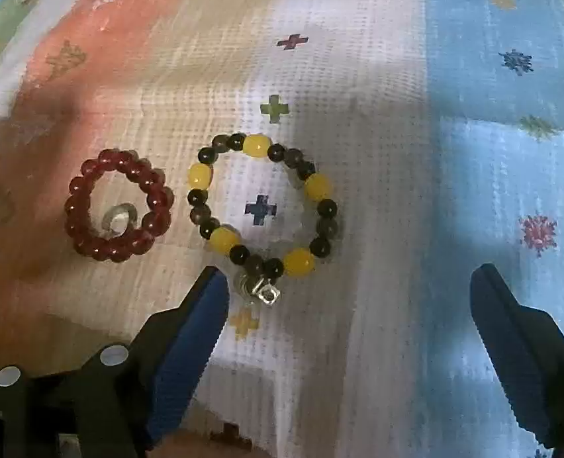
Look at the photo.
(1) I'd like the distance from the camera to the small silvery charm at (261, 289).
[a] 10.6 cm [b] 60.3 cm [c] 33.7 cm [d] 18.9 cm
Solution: d
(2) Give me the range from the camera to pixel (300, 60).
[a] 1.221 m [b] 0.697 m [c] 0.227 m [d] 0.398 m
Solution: c
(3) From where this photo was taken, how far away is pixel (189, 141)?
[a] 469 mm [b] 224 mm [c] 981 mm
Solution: b
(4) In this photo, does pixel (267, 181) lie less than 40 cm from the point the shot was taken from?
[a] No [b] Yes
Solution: b
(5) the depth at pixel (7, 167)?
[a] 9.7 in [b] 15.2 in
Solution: a
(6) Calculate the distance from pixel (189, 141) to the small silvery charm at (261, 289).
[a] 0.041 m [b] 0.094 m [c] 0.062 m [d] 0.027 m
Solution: b
